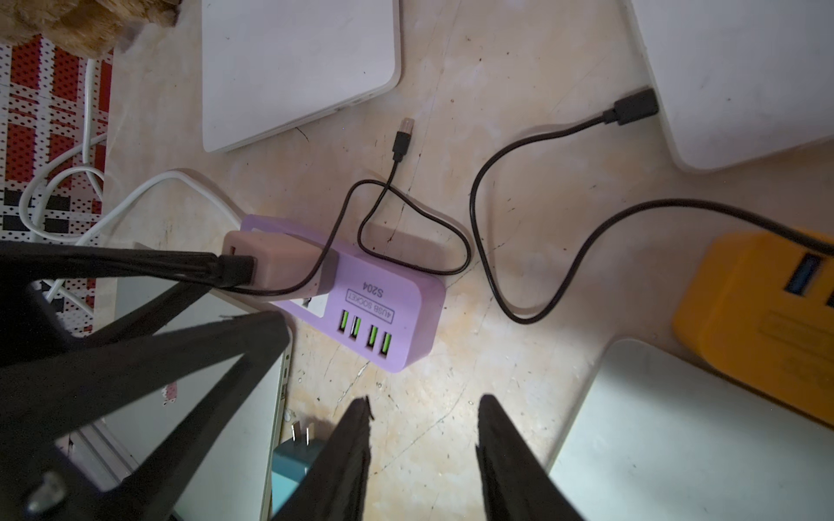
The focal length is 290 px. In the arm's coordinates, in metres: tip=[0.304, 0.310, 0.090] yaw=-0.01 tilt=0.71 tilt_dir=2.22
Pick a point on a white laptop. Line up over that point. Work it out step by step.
White laptop: pixel (296, 58)
Spot straight below the gripper: (485, 363)
Offset right in the image: about -0.131 m
Offset up in the image: about 0.197 m
Image right, in the arm's axes = (cos(yaw), sin(yaw)) = (cos(-0.01), sin(-0.01)) = (1.000, -0.010)
Image up, in the arm's axes = (-sin(yaw), cos(yaw)) = (0.010, 1.000)
Move = offset right * image right + offset up * image up = -0.131 * (1.000, -0.010) + 0.197 * (0.010, 1.000) = (-0.129, 0.198) m
Goal = tip + move = (0.304, 0.310) + (-0.129, 0.198) = (0.175, 0.508) m
Length of the move = sqrt((-0.129)^2 + 0.198^2) = 0.236 m
Lined up before moving (within 0.02 m)? 0.236 >= 0.02, so no
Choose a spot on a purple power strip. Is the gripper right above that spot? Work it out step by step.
Purple power strip: pixel (386, 295)
Spot straight below the gripper: (485, 363)
Offset right in the image: about -0.044 m
Offset up in the image: about 0.036 m
Image right, in the arm's axes = (cos(yaw), sin(yaw)) = (cos(-0.01), sin(-0.01)) = (1.000, -0.010)
Image up, in the arm's axes = (-sin(yaw), cos(yaw)) = (0.010, 1.000)
Move = offset right * image right + offset up * image up = -0.044 * (1.000, -0.010) + 0.036 * (0.010, 1.000) = (-0.044, 0.036) m
Goal = tip + move = (0.304, 0.310) + (-0.044, 0.036) = (0.260, 0.346) m
Length of the move = sqrt((-0.044)^2 + 0.036^2) = 0.057 m
Lined up (within 0.02 m)? 0.057 >= 0.02, so no
